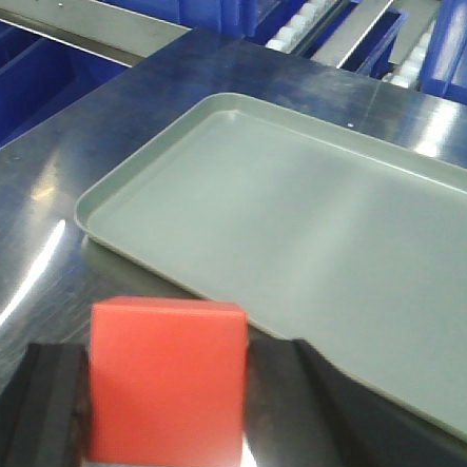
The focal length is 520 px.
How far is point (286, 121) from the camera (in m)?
0.471
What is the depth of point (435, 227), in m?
0.388
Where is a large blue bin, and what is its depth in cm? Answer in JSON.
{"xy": [52, 74], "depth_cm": 130.5}
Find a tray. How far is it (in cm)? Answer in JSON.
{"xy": [356, 245], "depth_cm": 37.9}
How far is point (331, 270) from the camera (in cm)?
36.3
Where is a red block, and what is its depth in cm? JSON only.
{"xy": [167, 355], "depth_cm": 10.4}
